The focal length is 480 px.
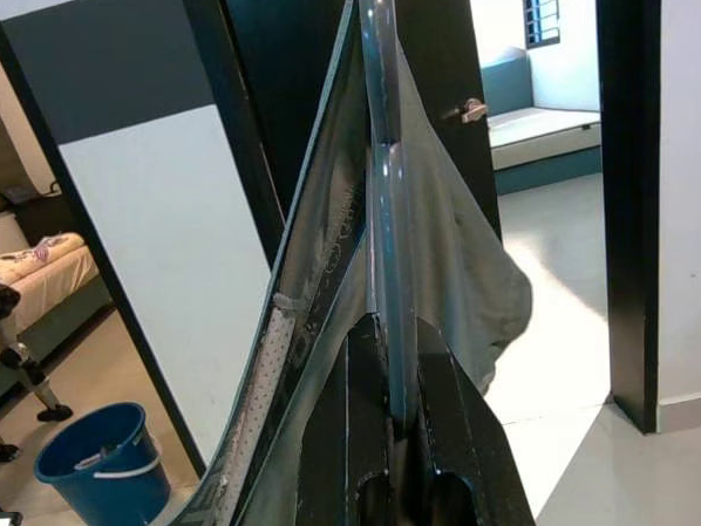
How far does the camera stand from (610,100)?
99.2 centimetres

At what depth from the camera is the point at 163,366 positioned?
1097 millimetres

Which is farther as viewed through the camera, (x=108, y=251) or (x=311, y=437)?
(x=108, y=251)

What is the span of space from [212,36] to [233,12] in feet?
0.428

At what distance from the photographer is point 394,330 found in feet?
0.237

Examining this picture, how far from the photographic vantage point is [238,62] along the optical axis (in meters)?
0.952

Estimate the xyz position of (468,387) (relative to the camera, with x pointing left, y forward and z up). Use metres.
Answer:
(-0.019, 0.076, -0.020)

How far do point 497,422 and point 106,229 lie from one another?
106.8 cm

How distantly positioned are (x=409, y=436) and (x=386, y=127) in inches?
1.85

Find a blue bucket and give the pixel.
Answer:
(95,468)

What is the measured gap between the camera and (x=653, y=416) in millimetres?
1130

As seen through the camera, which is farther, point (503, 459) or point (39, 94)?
point (39, 94)

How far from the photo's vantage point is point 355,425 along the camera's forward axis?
68mm

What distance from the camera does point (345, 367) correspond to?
0.254 ft

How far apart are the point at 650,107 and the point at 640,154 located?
0.300 feet

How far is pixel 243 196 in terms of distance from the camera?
38.34 inches

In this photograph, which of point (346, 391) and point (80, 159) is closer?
point (346, 391)

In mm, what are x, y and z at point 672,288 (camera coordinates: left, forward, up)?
(-697, 1007, -56)
